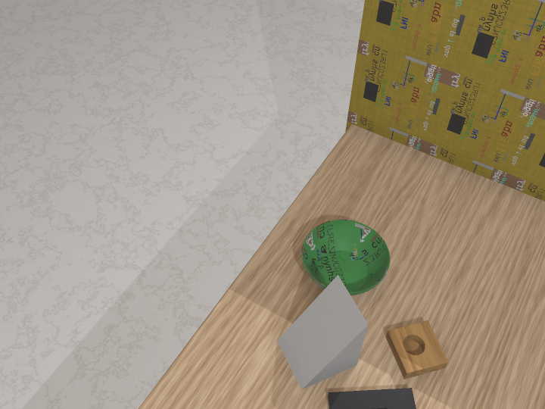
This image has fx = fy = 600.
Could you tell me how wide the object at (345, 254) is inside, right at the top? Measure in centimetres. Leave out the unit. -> 14
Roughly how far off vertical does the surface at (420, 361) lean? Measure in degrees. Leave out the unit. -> 90
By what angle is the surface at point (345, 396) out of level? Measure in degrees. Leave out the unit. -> 0
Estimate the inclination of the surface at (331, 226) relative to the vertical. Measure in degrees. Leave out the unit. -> 20
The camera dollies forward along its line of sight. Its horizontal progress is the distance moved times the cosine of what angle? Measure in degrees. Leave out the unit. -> 51
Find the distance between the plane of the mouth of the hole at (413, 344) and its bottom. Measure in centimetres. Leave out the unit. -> 2
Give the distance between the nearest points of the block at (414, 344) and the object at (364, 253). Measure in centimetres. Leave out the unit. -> 7
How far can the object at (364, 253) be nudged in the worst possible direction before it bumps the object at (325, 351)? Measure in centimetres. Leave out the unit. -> 2
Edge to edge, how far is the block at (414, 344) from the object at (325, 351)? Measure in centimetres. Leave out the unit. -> 6
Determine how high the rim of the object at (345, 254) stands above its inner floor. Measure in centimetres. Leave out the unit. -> 5
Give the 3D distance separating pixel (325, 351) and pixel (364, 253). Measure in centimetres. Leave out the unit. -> 22
